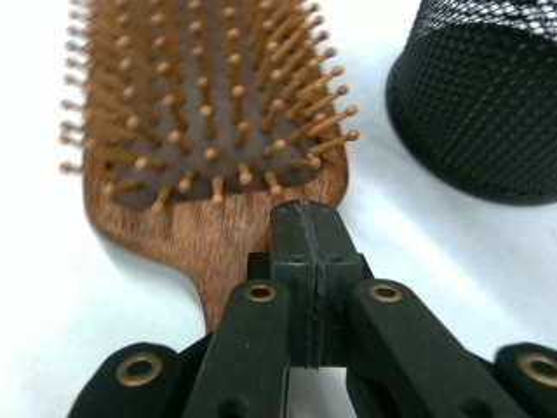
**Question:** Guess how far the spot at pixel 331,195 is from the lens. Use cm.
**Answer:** 10.5 centimeters or so.

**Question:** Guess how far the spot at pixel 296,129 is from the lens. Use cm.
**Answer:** 10.8 centimeters or so.

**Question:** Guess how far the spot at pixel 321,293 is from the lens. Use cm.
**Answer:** 7.3 centimeters or so.

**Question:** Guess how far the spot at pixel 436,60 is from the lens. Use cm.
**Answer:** 11.3 centimeters or so.

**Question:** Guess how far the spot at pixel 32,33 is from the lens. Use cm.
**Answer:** 15.7 centimeters or so.

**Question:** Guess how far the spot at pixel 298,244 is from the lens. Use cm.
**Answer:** 7.9 centimeters or so.

